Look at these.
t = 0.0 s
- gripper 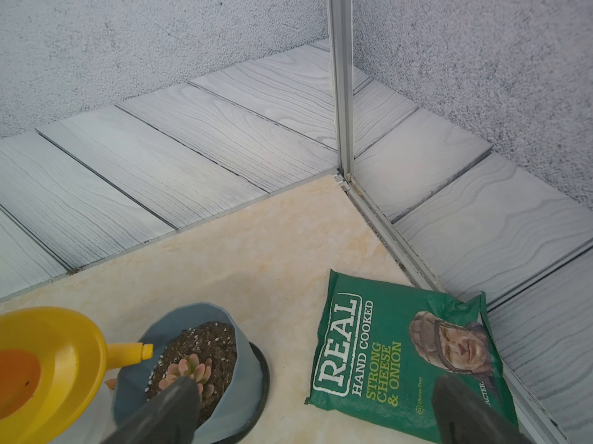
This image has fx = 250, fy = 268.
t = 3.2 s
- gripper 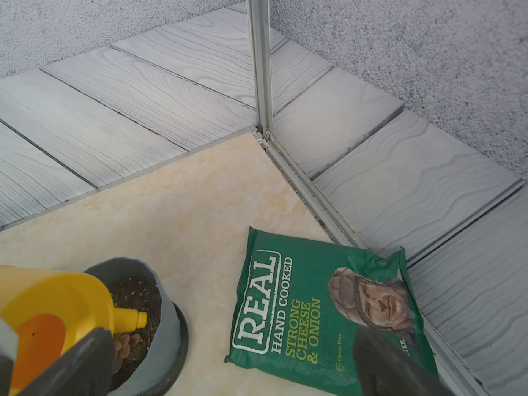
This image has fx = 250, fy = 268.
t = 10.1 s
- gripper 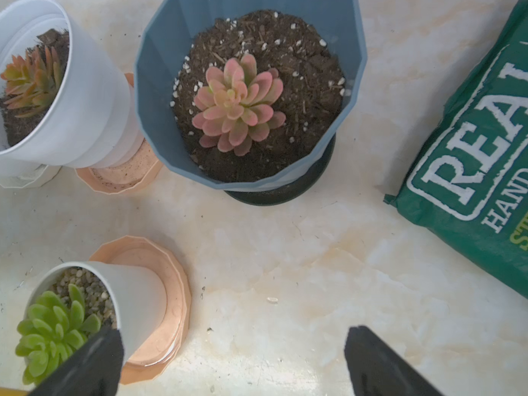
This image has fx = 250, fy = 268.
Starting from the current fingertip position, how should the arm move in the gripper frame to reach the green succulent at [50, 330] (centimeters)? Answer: 12.6 centimetres left; 7.1 centimetres down; 4.9 centimetres forward
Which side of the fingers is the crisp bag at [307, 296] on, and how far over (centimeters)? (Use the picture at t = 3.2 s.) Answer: 9.8 centimetres right
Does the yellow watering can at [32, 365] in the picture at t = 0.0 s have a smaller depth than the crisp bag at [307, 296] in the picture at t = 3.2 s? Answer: yes
